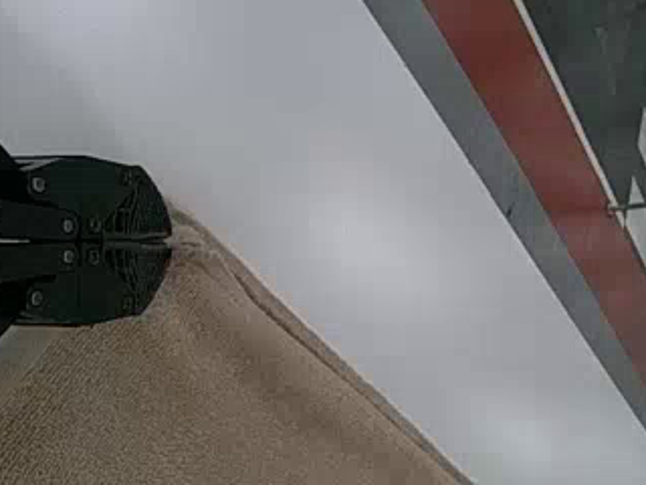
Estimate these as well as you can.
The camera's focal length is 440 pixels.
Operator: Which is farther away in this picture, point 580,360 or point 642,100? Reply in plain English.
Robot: Of point 580,360 and point 642,100, the more distant from the viewpoint is point 642,100.
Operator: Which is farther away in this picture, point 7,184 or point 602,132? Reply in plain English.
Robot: Of point 7,184 and point 602,132, the more distant from the viewpoint is point 602,132.
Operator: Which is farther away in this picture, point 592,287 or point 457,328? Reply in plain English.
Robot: Of point 592,287 and point 457,328, the more distant from the viewpoint is point 592,287.
